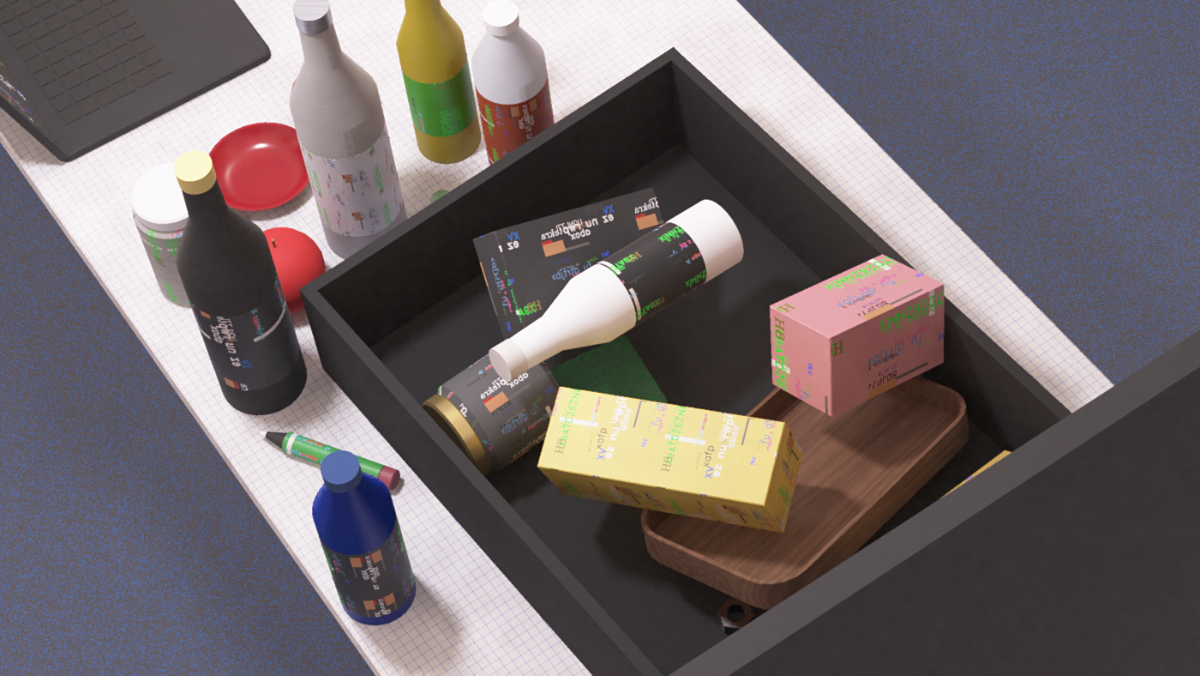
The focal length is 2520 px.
Which one is farther, camera-wise: the box at column 857, row 334 or point column 71, row 595?
Point column 71, row 595.
Distance of the bottle at column 343, row 137 from the lens?
2.12 metres.
Compute the depth of the tray at column 828, row 494 in camera coordinates.
2.03 metres.
Which of point column 177, row 62 and point column 474, row 452 is the camera farther from?
Point column 177, row 62.
Roughly how far is point column 951, row 229 from point column 177, row 62 in the actual scene?
0.75 metres.
